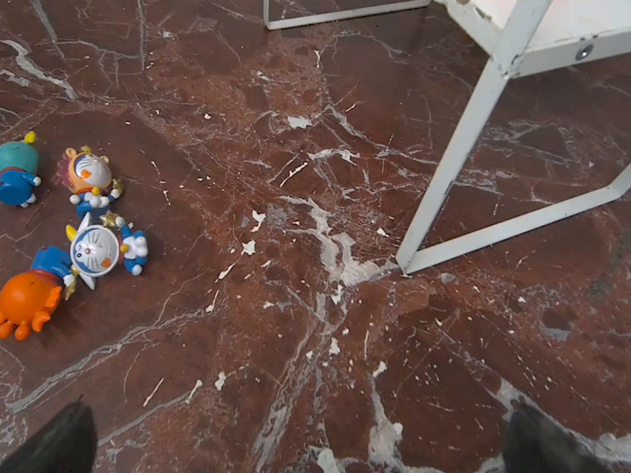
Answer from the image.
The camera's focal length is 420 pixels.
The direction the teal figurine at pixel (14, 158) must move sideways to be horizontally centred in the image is right.
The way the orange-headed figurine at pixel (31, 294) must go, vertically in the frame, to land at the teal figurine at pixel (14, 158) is up.
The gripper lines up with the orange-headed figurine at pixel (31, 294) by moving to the left.
